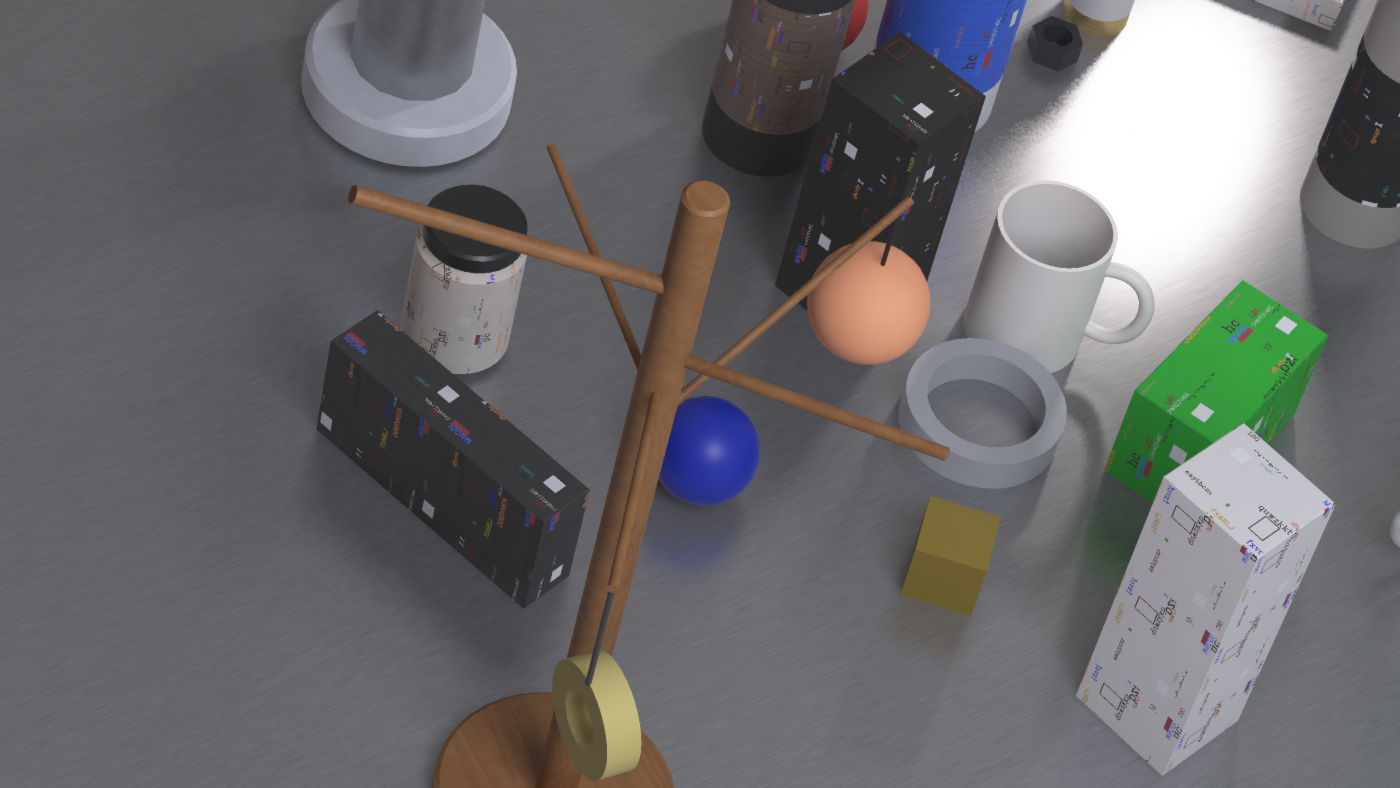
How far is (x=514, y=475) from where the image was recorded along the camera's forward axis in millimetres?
2491

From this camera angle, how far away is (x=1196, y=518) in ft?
7.884

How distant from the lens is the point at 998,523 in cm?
258.4

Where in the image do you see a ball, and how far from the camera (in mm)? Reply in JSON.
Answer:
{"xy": [709, 451], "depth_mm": 2563}

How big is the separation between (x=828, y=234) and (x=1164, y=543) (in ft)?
1.165

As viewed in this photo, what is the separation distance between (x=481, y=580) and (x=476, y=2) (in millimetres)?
391

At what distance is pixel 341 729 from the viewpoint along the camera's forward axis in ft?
8.060

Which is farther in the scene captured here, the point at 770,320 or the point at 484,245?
the point at 484,245

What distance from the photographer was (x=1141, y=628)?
248.7 cm

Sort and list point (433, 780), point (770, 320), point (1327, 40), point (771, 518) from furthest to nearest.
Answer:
point (1327, 40) > point (771, 518) > point (433, 780) > point (770, 320)

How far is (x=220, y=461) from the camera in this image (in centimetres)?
256.9

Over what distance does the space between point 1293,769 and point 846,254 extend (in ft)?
1.699

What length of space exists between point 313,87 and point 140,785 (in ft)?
1.778

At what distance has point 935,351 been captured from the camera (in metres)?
2.694

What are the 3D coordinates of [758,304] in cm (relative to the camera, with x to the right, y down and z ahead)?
(3.7, -5.7, 272.7)

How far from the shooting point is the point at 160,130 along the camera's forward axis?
8.975 ft

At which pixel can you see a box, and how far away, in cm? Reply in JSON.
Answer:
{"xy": [1203, 597], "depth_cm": 243.1}

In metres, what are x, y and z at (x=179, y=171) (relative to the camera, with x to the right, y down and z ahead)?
(-0.331, -0.141, 2.716)

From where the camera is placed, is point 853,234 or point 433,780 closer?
point 433,780
